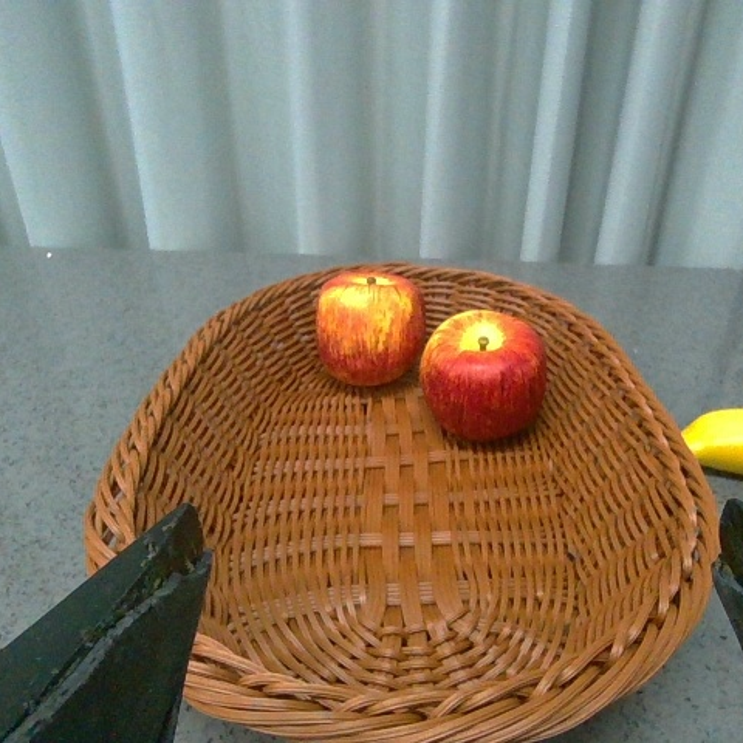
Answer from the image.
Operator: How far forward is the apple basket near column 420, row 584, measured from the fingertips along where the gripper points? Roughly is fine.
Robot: About 4 inches along the axis.
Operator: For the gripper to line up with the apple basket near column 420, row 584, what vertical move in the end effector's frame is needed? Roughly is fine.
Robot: I'd say 5 inches down.
